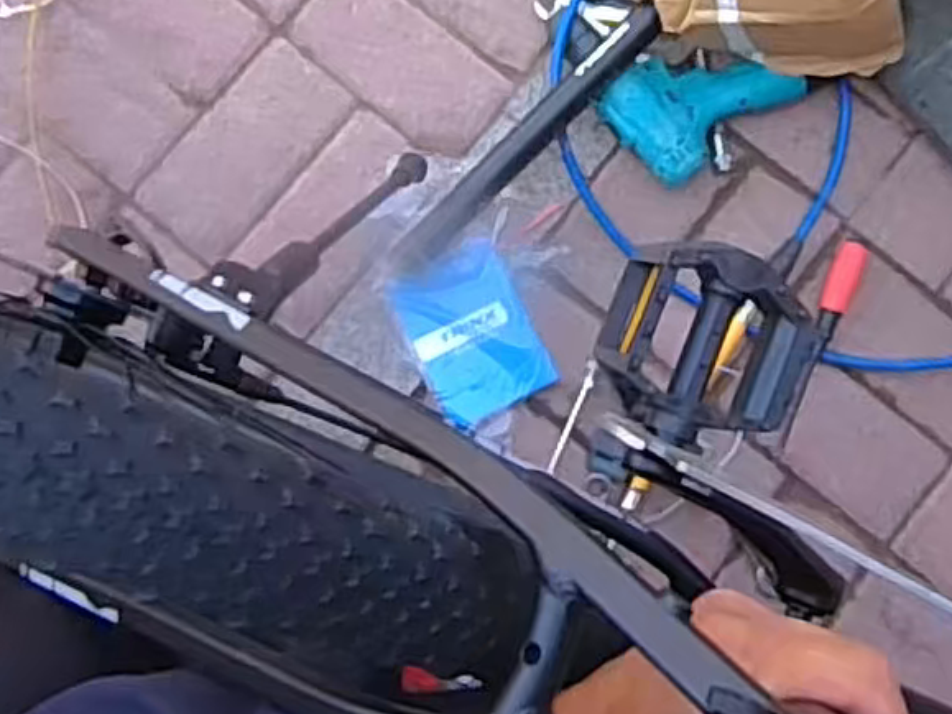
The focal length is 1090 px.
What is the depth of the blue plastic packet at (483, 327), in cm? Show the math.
Endpoints: (401, 280), (484, 442)
Real size ≈ 16.1 cm
Apparent size = √((484 - 401)² + (442 - 280)²) = 182 px
Distance = focal length · real size / apparent size = 1090 · 16.1 / 182 = 96.4 cm
